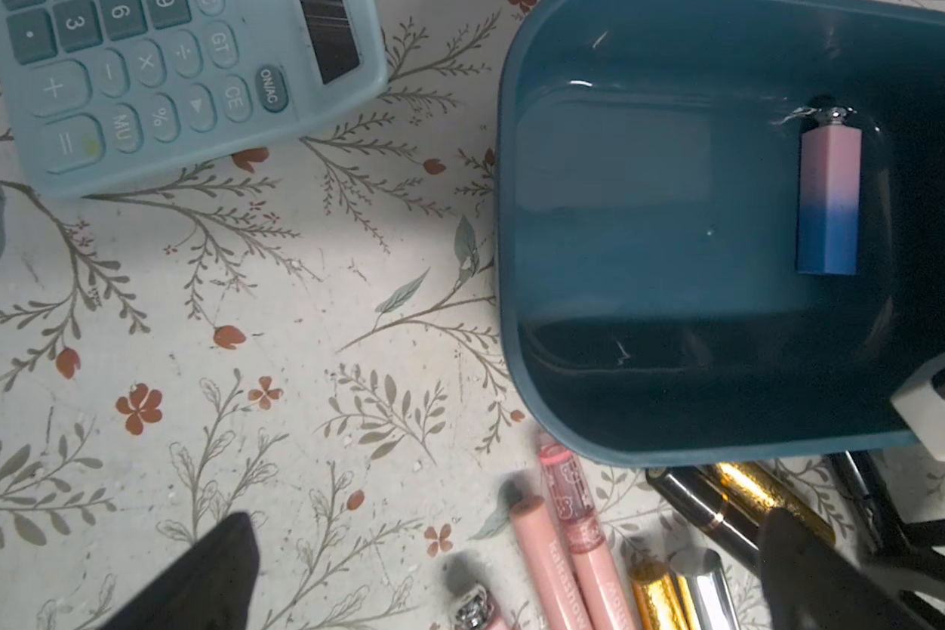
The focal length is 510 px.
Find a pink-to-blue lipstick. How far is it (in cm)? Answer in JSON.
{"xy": [829, 211], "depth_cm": 25.3}
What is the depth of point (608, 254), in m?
0.25
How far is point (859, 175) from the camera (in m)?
0.26
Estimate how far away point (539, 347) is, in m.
0.23
